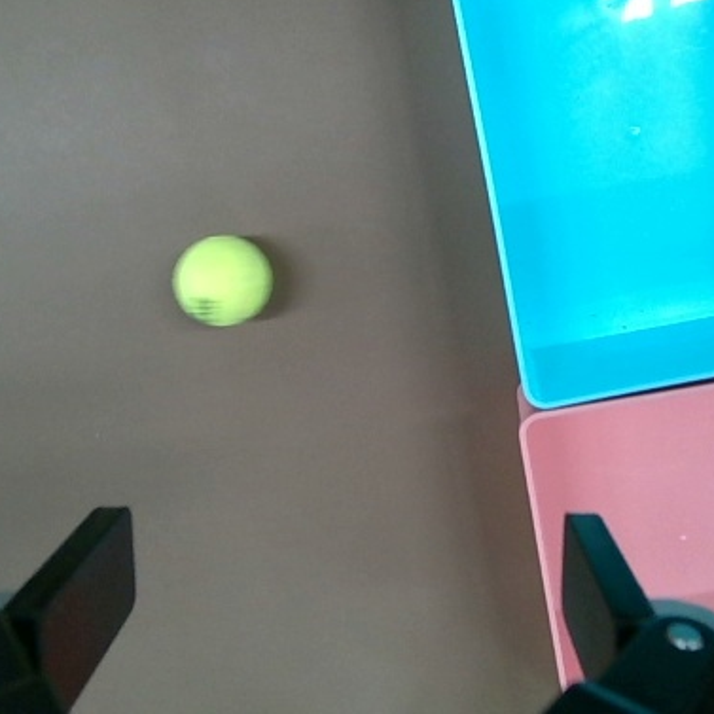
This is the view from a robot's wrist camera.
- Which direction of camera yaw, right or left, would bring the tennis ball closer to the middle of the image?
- left
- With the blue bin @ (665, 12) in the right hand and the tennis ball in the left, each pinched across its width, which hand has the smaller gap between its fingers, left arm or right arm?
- left arm
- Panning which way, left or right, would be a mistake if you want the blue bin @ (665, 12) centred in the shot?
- left
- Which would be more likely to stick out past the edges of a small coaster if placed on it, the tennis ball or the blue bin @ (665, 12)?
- the blue bin
